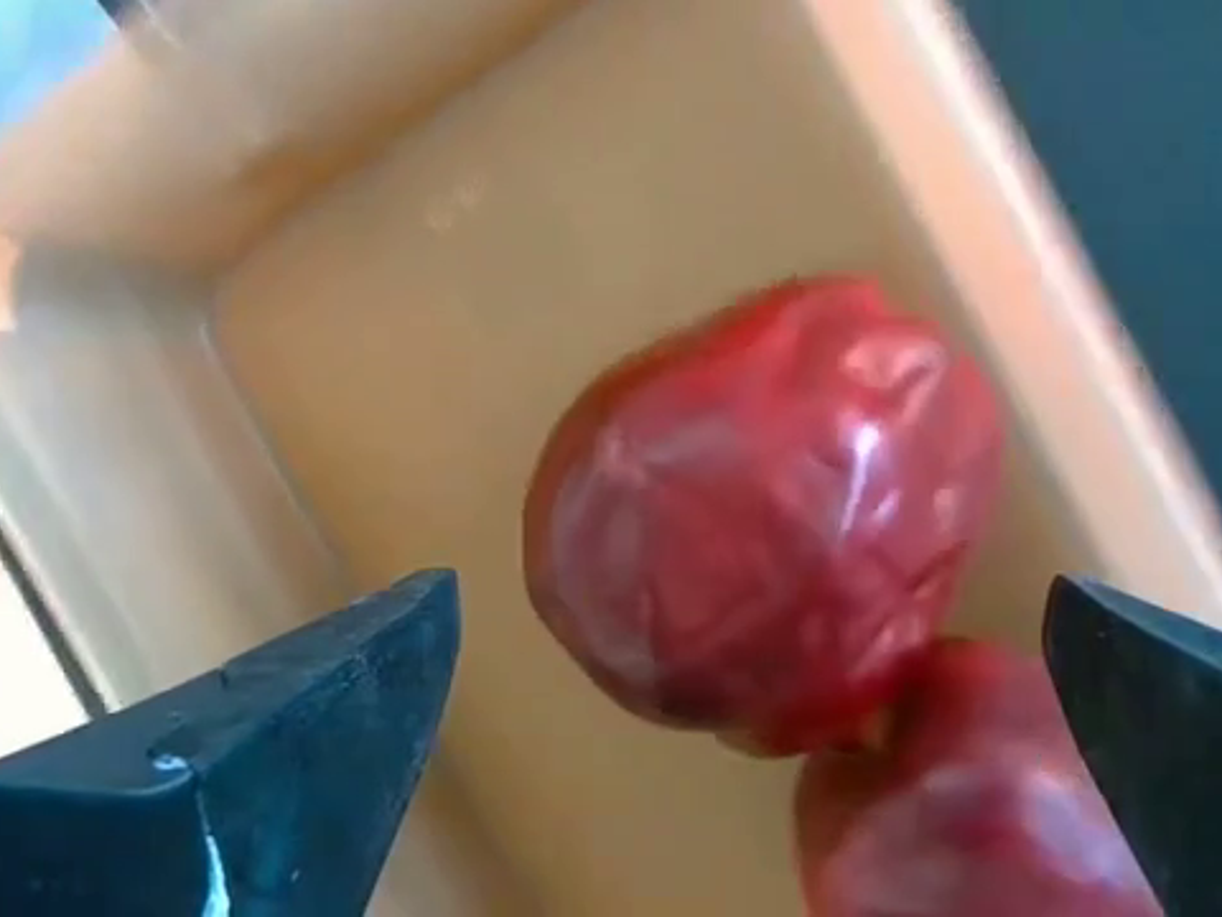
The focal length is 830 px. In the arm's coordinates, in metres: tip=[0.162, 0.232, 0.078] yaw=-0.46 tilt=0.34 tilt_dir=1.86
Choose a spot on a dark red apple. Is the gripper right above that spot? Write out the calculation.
Dark red apple: at (767, 472)
Going straight down, the gripper lands at: (785, 564)
Error right in the image ≈ -0.003 m
Error up in the image ≈ 0.015 m
Image right, in the arm's axes = (cos(yaw), sin(yaw)) = (cos(-0.46), sin(-0.46)) = (0.896, -0.444)
Image up, in the arm's axes = (-sin(yaw), cos(yaw)) = (0.444, 0.896)
Move = error right × image right + error up × image up = -0.003 × (0.896, -0.444) + 0.015 × (0.444, 0.896) = (0.004, 0.015) m
New position = tip + move = (0.162, 0.232) + (0.004, 0.015) = (0.166, 0.247) m
Distance to move = √(0.004² + 0.015²) = 0.016 m
Lined up (within 0.02 m)? 0.016 < 0.02, so yes
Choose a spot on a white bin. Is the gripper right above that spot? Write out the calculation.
White bin: at (276, 284)
Going straight down, the gripper lands at: (785, 564)
Error right in the image ≈ -0.142 m
Error up in the image ≈ 0.058 m
Image right, in the arm's axes = (cos(yaw), sin(yaw)) = (cos(-0.46), sin(-0.46)) = (0.896, -0.444)
Image up, in the arm's axes = (-sin(yaw), cos(yaw)) = (0.444, 0.896)
Move = error right × image right + error up × image up = -0.142 × (0.896, -0.444) + 0.058 × (0.444, 0.896) = (-0.101, 0.115) m
New position = tip + move = (0.162, 0.232) + (-0.101, 0.115) = (0.061, 0.347) m
Distance to move = √((-0.101)² + 0.115²) = 0.153 m
Lined up (within 0.02 m)? 0.153 ≥ 0.02, so no
